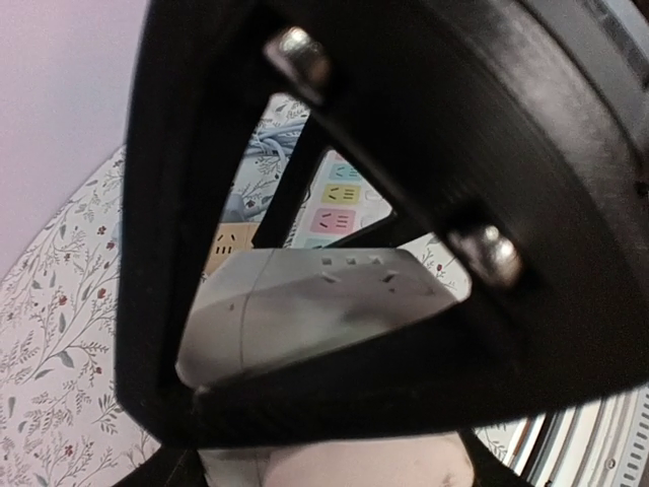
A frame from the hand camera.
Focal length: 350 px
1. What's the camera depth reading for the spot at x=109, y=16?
16.1 inches
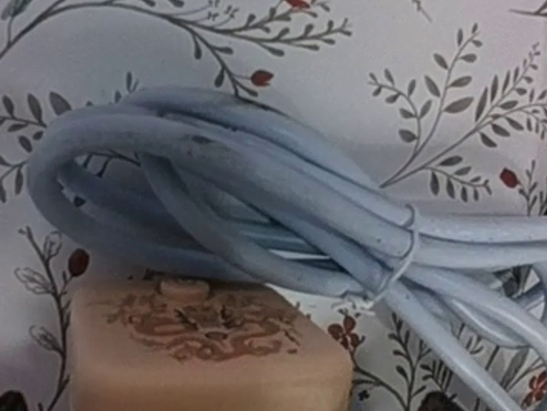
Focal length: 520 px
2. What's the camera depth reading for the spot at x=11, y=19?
5.0 inches
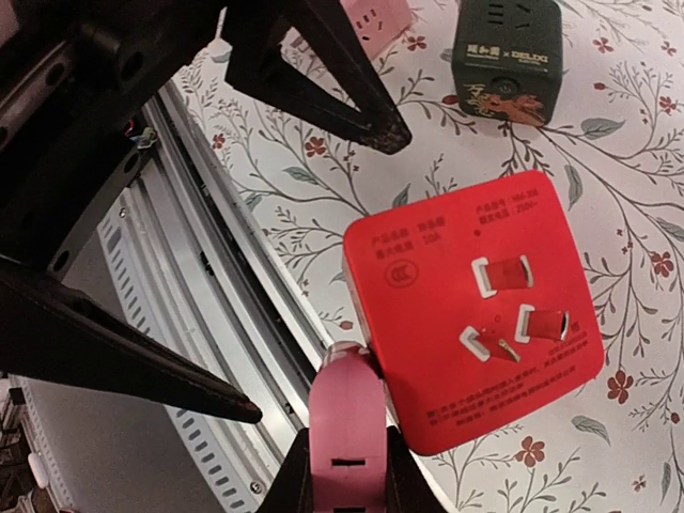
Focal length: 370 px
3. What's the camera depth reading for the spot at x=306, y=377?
9.1 inches
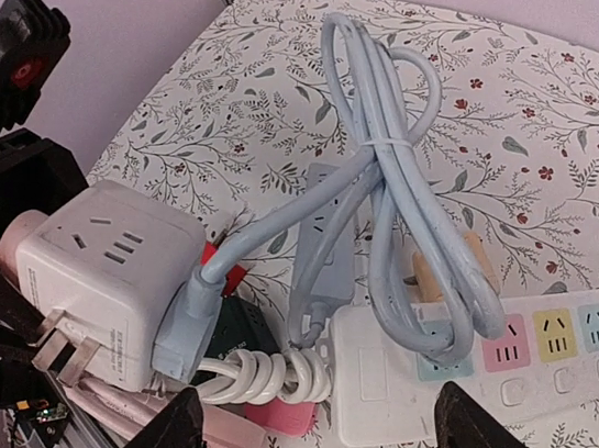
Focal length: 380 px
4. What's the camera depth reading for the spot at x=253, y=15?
23.6 inches
